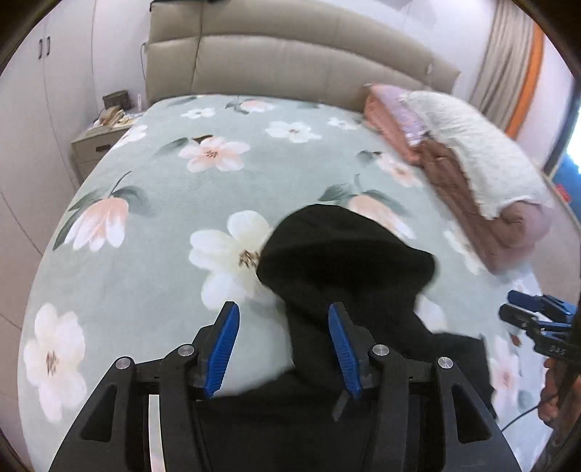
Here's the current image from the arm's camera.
depth of the black hooded jacket located at [345, 261]
Measure in centimetres.
28.4 centimetres
what is distance of the headboard located at [291, 62] to the camera
Measure in centimetres.
83.3 centimetres
Find the real distance, not the image one, between the bed located at [153, 232] and the headboard located at [291, 62]. Measure in centimetres.
105.0 centimetres
The black hooded jacket located at [345, 261] is how far from point [406, 330]? Measure in centimetres.
13.7 centimetres
